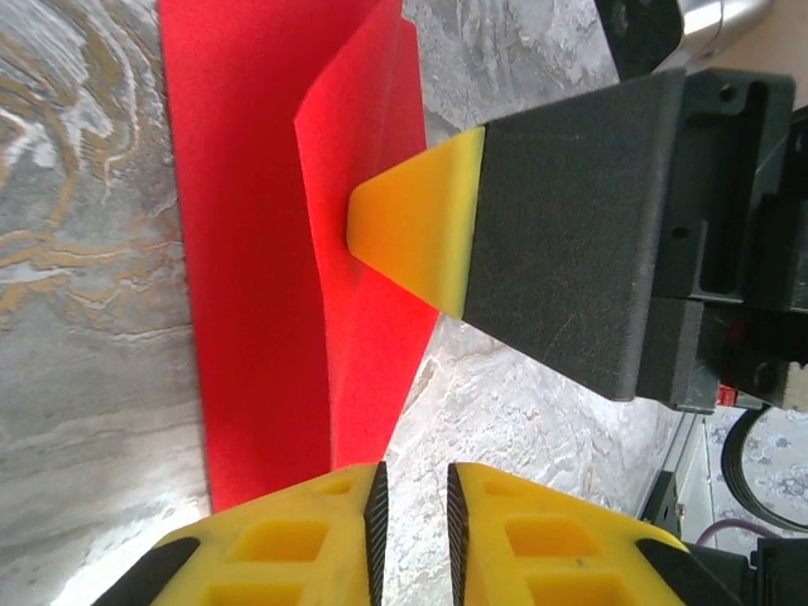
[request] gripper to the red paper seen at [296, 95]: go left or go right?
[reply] Left
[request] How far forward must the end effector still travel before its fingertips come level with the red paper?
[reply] 71 mm
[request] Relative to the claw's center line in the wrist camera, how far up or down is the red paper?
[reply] Up by 65 mm
